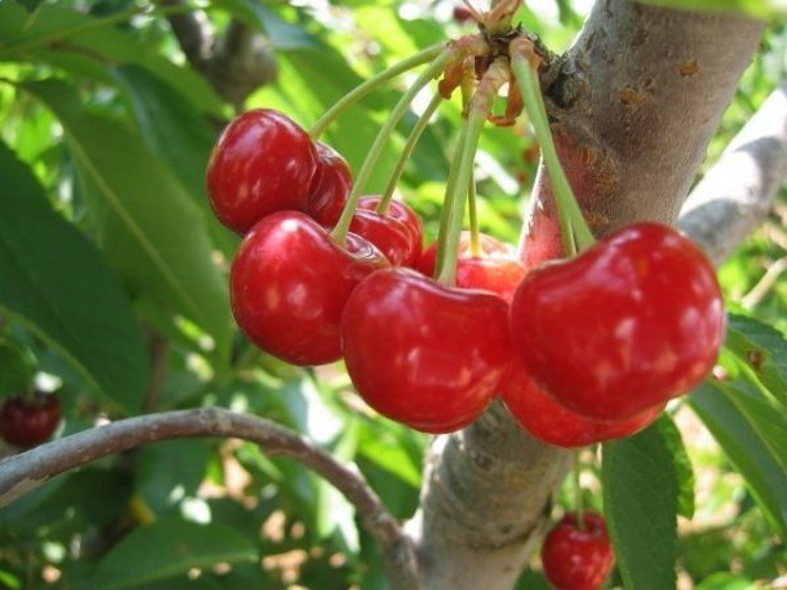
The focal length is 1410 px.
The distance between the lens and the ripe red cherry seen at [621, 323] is 0.153m.
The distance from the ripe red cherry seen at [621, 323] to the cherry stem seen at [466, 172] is 0.031m.
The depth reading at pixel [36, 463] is 0.189m.
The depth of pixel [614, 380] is 0.154m.
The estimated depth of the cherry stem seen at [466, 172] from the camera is 0.173m.
